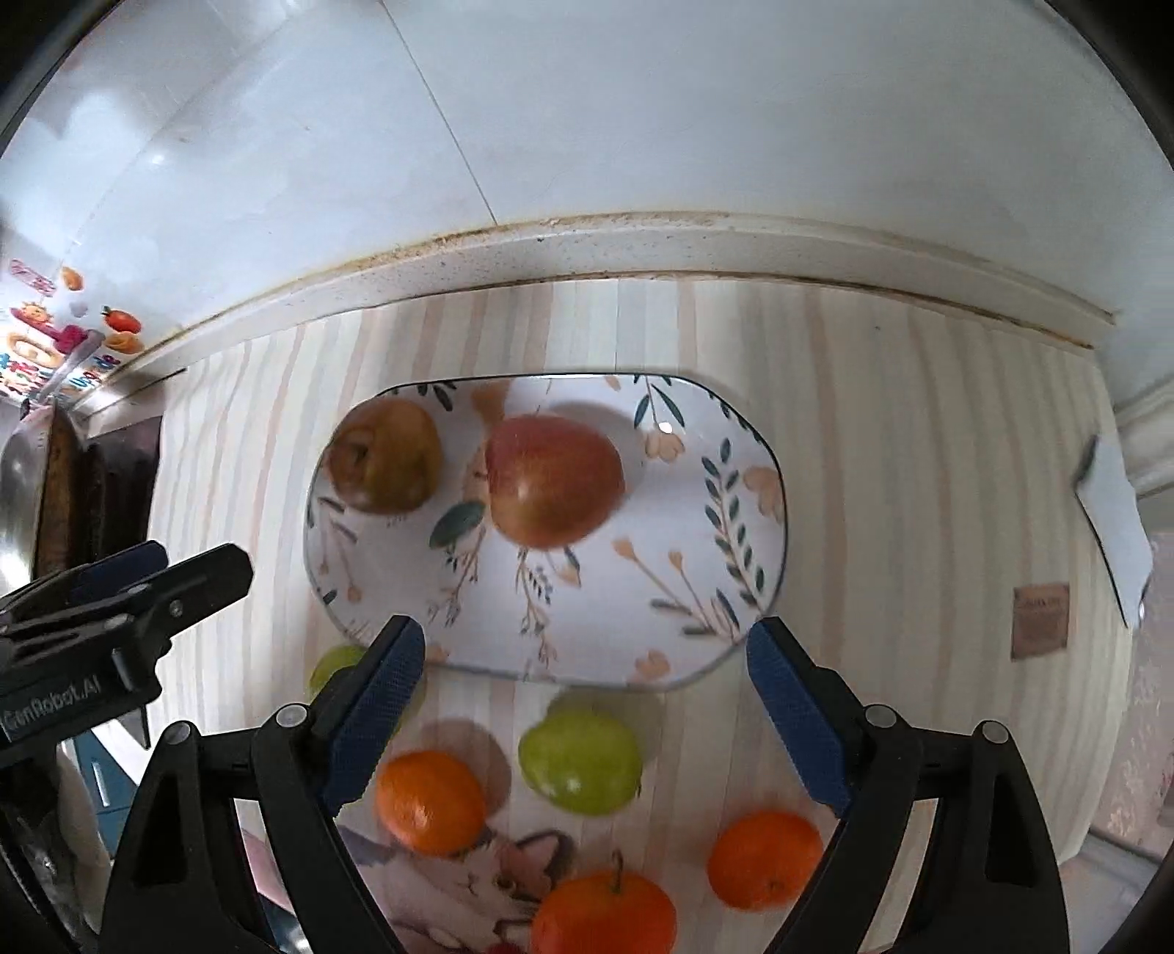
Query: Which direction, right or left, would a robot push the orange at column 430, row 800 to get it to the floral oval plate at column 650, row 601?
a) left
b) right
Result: b
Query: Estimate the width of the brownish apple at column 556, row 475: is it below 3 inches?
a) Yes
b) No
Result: a
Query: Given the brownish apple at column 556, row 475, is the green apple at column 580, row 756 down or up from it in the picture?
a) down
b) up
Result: a
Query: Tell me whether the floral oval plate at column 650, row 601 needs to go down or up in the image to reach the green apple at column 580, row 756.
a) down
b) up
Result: a
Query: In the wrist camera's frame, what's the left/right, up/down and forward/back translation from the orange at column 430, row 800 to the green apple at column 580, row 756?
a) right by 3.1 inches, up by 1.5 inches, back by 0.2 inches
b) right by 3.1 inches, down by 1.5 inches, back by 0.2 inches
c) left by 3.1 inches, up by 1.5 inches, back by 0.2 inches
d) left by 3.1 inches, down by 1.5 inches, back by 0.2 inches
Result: a
